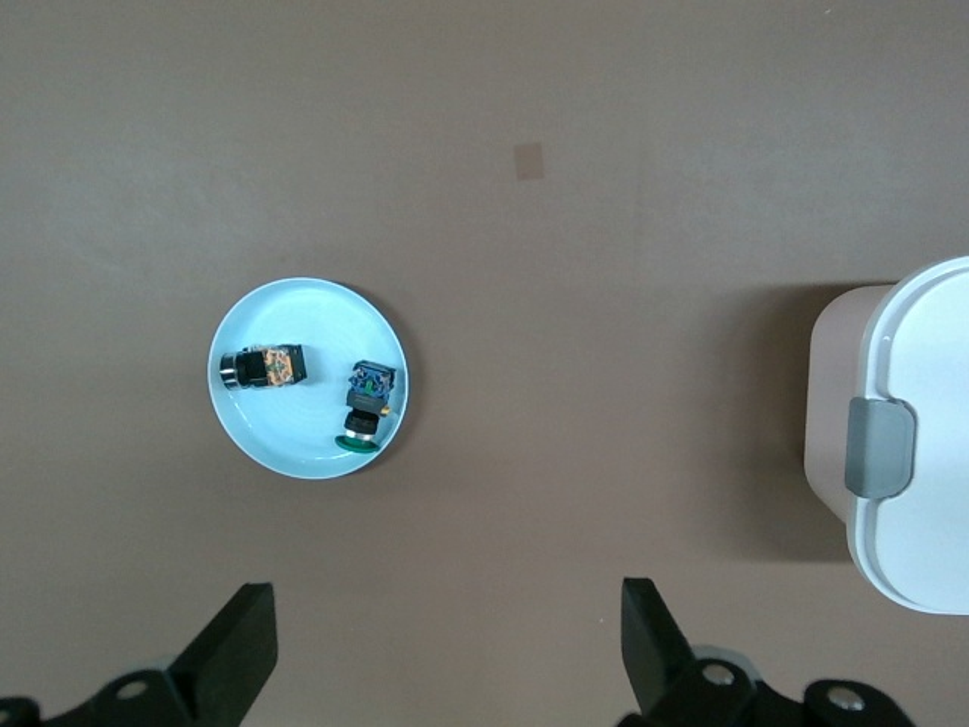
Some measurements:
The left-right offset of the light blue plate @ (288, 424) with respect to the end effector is 18.0 cm left.
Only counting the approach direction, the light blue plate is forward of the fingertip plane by 38.8 cm.
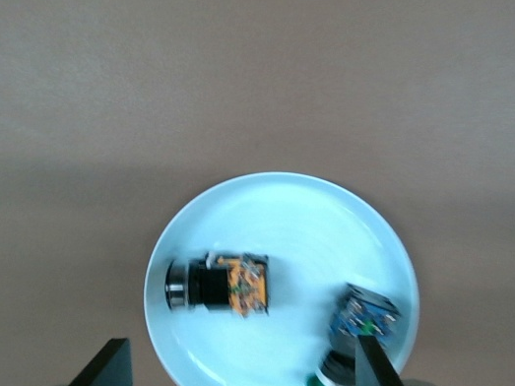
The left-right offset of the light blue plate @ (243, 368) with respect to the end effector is 0.9 cm left.
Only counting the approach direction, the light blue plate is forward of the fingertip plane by 11.1 cm.
